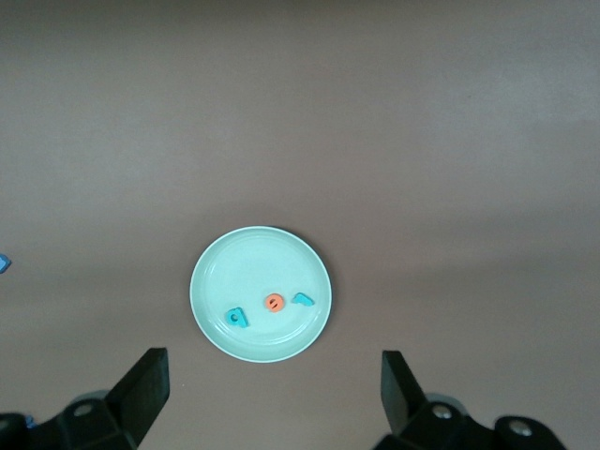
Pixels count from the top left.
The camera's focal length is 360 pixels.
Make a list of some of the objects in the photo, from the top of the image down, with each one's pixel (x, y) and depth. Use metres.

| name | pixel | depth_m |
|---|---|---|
| blue plastic object | [5, 262] | 0.529 |
| turquoise plate | [259, 293] | 0.524 |
| blue plastic object | [301, 298] | 0.517 |
| blue plastic object | [235, 317] | 0.529 |

